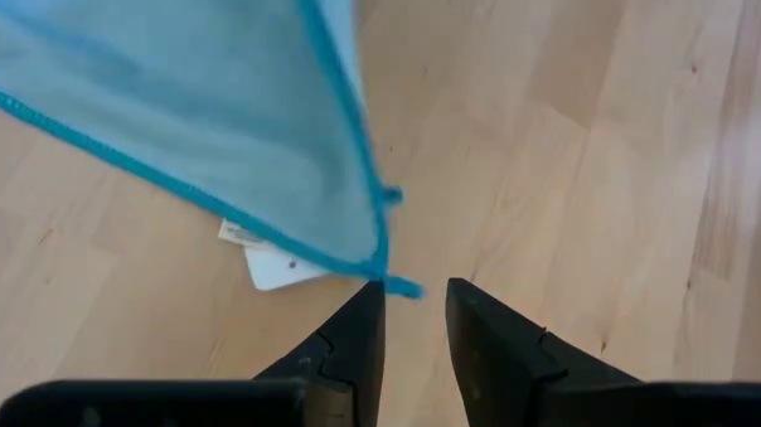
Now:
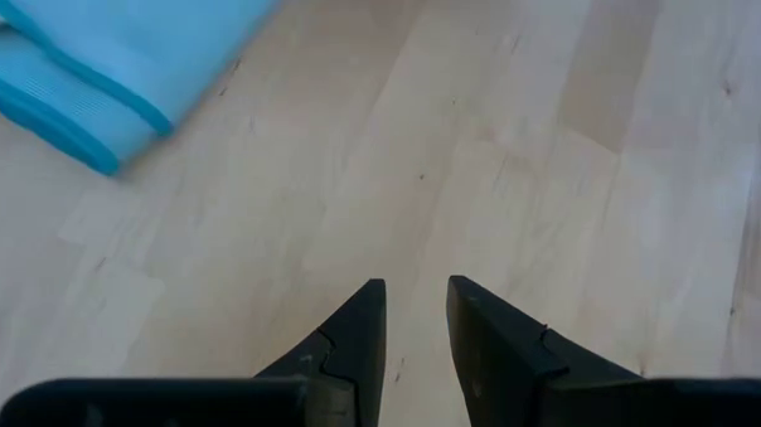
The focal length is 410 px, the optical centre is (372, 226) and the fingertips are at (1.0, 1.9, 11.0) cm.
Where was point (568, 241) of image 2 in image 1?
[537, 216]
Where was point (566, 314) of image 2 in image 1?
[533, 289]
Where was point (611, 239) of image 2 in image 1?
[578, 216]
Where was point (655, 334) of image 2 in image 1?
[617, 308]
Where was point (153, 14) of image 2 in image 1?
out of view
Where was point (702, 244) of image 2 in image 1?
[664, 221]
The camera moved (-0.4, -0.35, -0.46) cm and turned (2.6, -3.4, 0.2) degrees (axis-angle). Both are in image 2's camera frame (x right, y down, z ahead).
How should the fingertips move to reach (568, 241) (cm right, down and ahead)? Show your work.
Same point in image 1: (537, 216)
Lens distortion: small
With the camera's turn undone = (537, 216) rotated by (-2.6, 3.4, -0.2) degrees = (566, 234)
Parallax in y = 234 − 241 = -7 px, too small to triangulate
Depth by eye ≈ 21.6 cm
Right of the camera = (x − centre x) × depth ÷ focal length = (568 − 372) × 21.6 ÷ 410 = 10.3 cm
Down from the camera = (y − centre y) × depth ÷ focal length = (241 − 226) × 21.6 ÷ 410 = 0.8 cm
Offset = (right, down, depth) − fingertips = (10.3, 0.8, 21.6) − (1.0, 1.9, 11.0) = (9.3, -1.1, 10.6) cm
Between the fingers? no
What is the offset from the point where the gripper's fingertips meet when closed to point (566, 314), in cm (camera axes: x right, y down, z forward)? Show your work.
Same point in image 1: (533, 289)
Lens distortion: small
With the camera's turn undone = (533, 289) rotated by (-2.6, 3.4, -0.2) degrees = (564, 309)
Parallax in y = 309 − 314 = -5 px, too small to triangulate
Depth by eye ≈ 20.7 cm
Right of the camera = (x − centre x) × depth ÷ focal length = (566 − 372) × 20.7 ÷ 410 = 9.8 cm
Down from the camera = (y − centre y) × depth ÷ focal length = (314 − 226) × 20.7 ÷ 410 = 4.4 cm
Offset = (right, down, depth) − fingertips = (9.8, 4.4, 20.7) − (1.0, 1.9, 11.0) = (8.8, 2.5, 9.7) cm
Between the fingers? no
